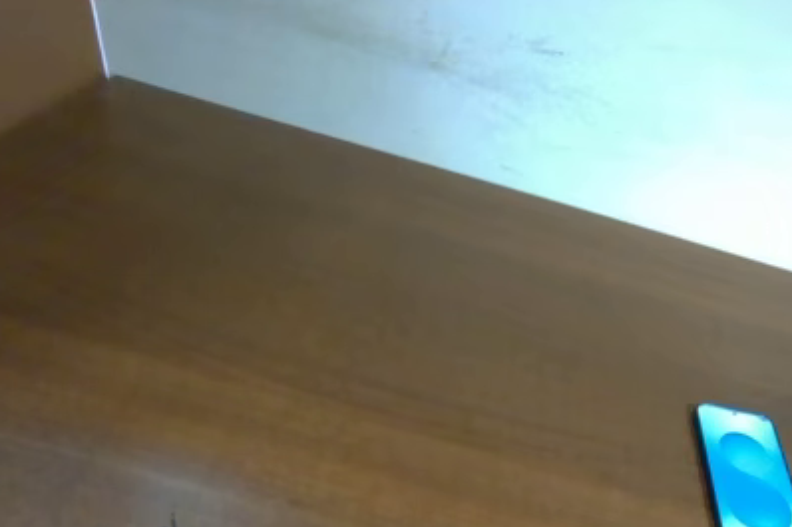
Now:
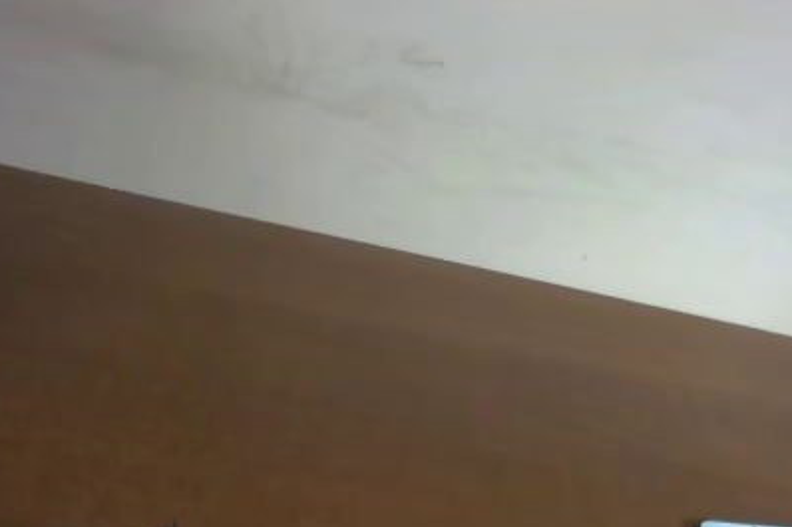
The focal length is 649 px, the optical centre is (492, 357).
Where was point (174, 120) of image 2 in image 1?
[361, 85]
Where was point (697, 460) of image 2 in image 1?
[710, 367]
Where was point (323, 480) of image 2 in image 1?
[468, 355]
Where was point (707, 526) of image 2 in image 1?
[702, 408]
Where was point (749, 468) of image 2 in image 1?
[746, 376]
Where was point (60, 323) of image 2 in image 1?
[306, 241]
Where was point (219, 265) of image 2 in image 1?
[392, 200]
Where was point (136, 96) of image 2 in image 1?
[336, 66]
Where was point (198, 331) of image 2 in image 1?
[386, 251]
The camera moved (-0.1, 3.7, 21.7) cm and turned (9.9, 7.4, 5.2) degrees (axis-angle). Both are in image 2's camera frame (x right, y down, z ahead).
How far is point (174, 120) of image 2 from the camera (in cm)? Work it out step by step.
In image 1: (361, 85)
Lens distortion: small
Without the rotation = (361, 85) rotated by (-9.9, -7.4, -5.2) degrees = (261, 218)
Disparity in y = 218 - 120 = 98 px
Pixels from centre = 218 - 357 = -139 px
Depth = (focal length * move down - pixels from centre * move ahead) / disparity = (649 * 3.7 - (-139) * 21.7) / 98 = (2401.3 - (-3016.3)) / 98 = 5417.6 / 98 = 55.3 cm
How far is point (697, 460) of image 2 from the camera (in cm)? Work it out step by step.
In image 1: (710, 367)
Lens distortion: small
Without the rotation = (710, 367) rotated by (-9.9, -7.4, -5.2) degrees = (628, 462)
Disparity in x = 628 - 697 = -69 px
Pixels from centre = 628 - 492 = 136 px
Depth = (focal length * move right - pixels from centre * move ahead) / disparity = (649 * (-0.1) - 136 * 21.7) / (-69) = (-64.9 - 2951.2) / (-69) = -3016.1 / (-69) = 43.7 cm
